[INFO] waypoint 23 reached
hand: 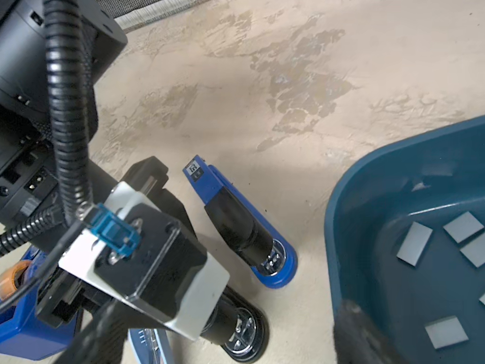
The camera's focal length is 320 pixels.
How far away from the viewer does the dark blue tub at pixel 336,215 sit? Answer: The camera is 20.0 cm from the dark blue tub at pixel 336,215.
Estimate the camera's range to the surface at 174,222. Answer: Somewhere near 13.8 cm.
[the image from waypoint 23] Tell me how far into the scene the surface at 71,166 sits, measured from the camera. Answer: I'd estimate 11.2 cm.
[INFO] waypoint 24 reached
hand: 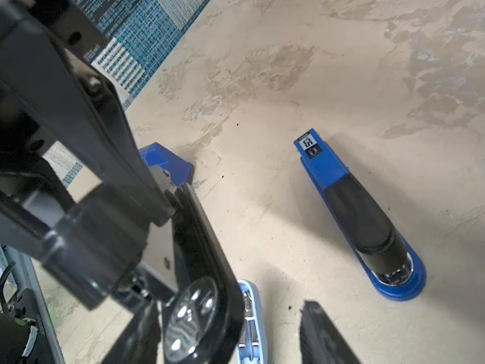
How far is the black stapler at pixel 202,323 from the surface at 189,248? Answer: That's roughly 3.2 cm.
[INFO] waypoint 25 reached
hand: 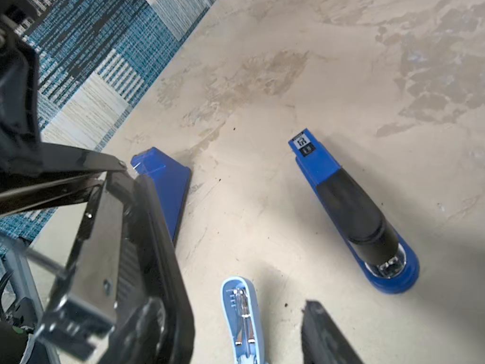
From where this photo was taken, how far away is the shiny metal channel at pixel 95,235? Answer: Looks like 11.3 cm.
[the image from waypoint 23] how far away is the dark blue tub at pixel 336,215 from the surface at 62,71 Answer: roughly 16.2 cm
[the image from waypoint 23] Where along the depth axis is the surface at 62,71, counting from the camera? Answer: Maybe 9.5 cm.
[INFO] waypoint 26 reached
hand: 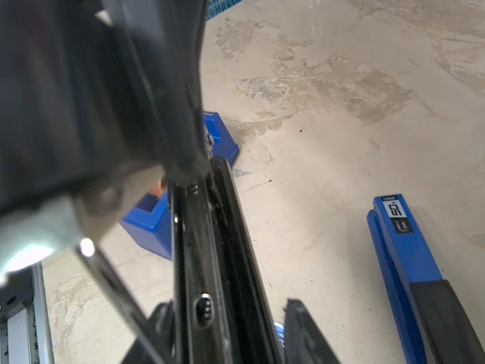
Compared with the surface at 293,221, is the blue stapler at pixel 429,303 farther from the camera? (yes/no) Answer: No.
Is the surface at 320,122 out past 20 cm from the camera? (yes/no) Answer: Yes.
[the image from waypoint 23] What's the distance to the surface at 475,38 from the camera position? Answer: It's roughly 28.0 cm from the lens.
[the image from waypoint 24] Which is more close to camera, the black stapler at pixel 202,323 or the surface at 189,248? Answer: The black stapler at pixel 202,323 is in front.
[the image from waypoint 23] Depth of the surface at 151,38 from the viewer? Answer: Roughly 65.7 cm.
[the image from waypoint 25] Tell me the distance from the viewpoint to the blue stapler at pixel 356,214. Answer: I'd say 21.8 cm.
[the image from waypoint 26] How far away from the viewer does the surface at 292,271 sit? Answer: Around 31.2 cm.
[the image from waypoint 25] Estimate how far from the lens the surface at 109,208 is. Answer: Estimated at 13.5 cm.
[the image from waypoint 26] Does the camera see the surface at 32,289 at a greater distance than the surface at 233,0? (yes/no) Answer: No.
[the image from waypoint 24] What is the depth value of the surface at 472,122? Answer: Depth: 26.6 cm.
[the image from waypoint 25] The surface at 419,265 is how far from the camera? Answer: Somewhere near 23.8 cm.
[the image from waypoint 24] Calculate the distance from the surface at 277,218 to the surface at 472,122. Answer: approx 18.3 cm
